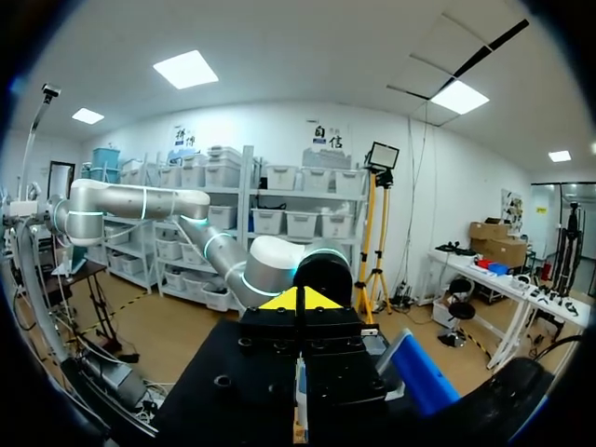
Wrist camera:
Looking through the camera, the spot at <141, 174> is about 1.80 metres away.
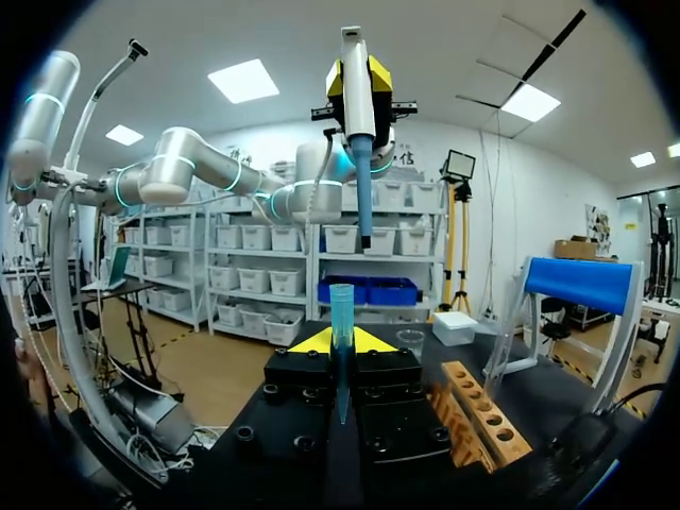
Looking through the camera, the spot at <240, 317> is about 2.10 metres away.
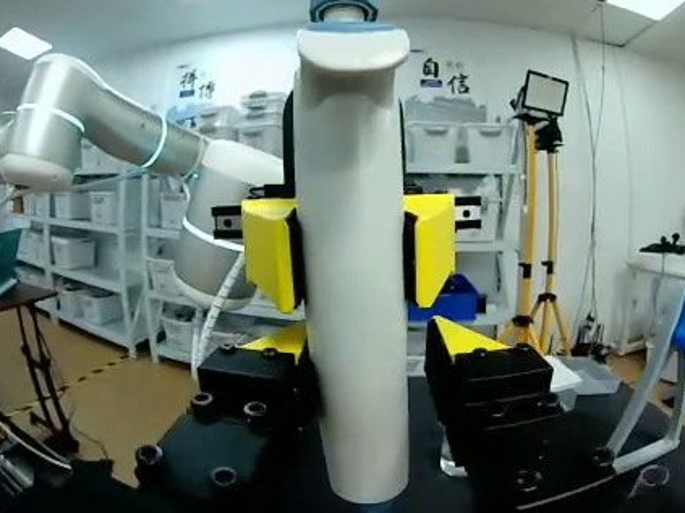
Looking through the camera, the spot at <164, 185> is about 2.38 metres away.
